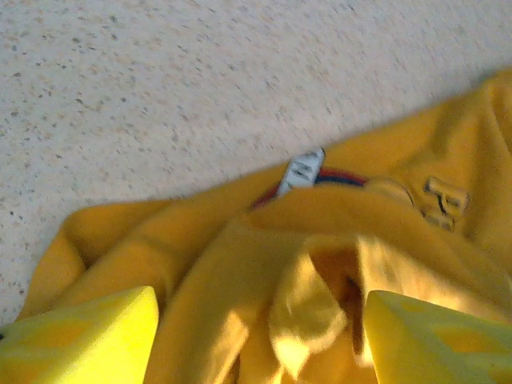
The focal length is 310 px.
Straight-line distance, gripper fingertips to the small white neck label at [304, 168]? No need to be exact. 5 in.
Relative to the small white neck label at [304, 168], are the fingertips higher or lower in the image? Lower.
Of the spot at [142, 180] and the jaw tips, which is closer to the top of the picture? The spot at [142, 180].
